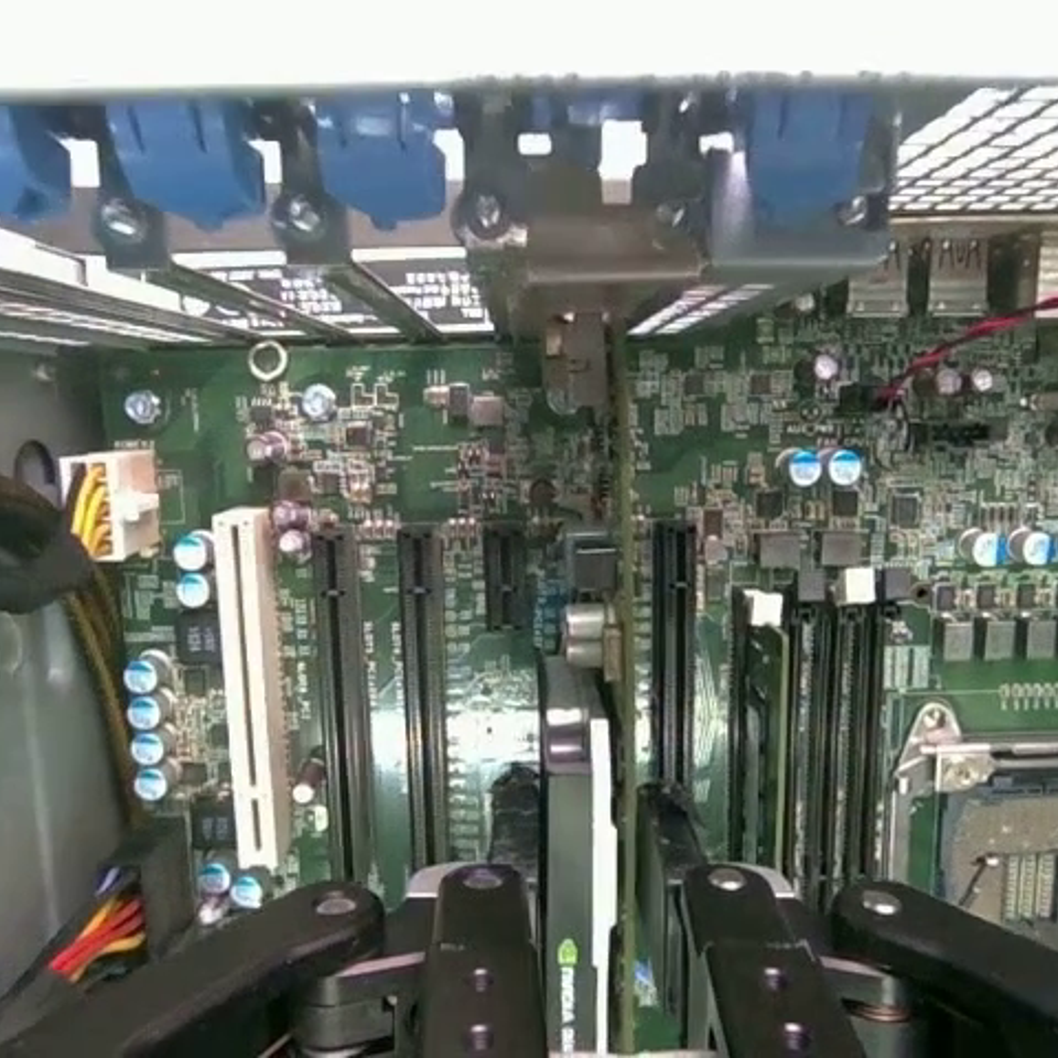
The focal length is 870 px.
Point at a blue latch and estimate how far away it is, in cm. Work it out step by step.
Pixel: (371, 155)
Edges: (319, 168), (442, 153)
Size in the image = √((442 − 319)² + (168 − 153)²) = 124 px
Physical size ≈ 1.2 cm
Distance = focal length × physical size ÷ size in the image = 870 × 1.2 ÷ 124 = 8.4 cm
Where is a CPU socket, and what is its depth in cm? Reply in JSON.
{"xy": [1032, 838], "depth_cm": 22.2}
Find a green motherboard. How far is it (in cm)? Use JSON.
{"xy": [437, 441], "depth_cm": 20.7}
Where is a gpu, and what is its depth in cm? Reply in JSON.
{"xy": [580, 794], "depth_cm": 13.1}
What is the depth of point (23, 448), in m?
0.188
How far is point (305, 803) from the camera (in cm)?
21.2
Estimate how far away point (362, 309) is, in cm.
15.1
